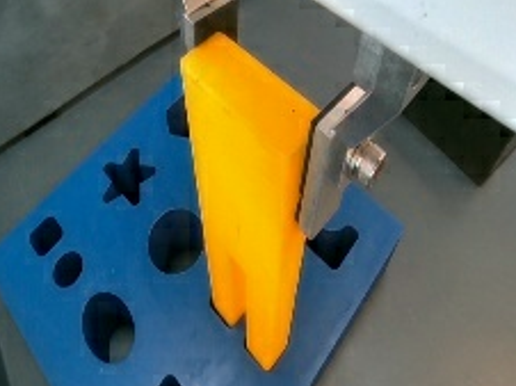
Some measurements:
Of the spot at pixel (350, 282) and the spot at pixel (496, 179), the spot at pixel (496, 179) is lower.
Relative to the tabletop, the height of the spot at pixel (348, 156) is 19 centimeters.
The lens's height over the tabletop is 28 centimeters.
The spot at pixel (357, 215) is 5 centimeters above the tabletop.
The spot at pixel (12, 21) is 6 centimeters above the tabletop.
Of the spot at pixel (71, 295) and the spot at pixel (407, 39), the spot at pixel (407, 39) is higher.
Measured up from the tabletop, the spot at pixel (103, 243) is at 5 centimeters.
